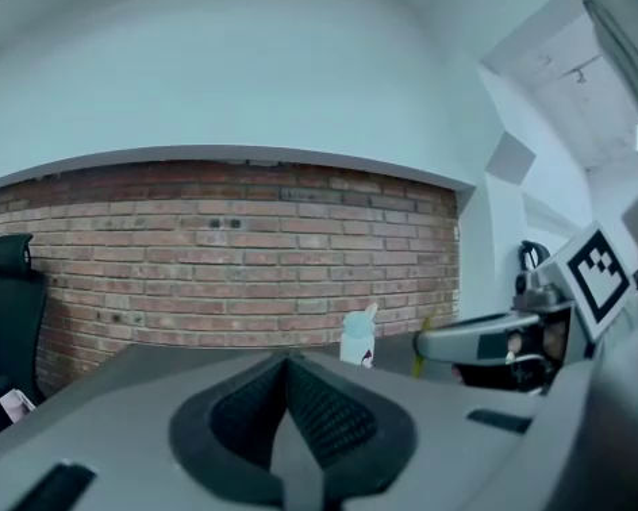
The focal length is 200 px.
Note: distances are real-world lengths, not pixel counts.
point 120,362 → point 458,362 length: 77 centimetres
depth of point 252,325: 66 centimetres
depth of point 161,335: 57 centimetres
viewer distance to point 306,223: 74 centimetres
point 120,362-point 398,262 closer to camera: Point 120,362
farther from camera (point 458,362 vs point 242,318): Point 242,318
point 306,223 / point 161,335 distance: 67 centimetres
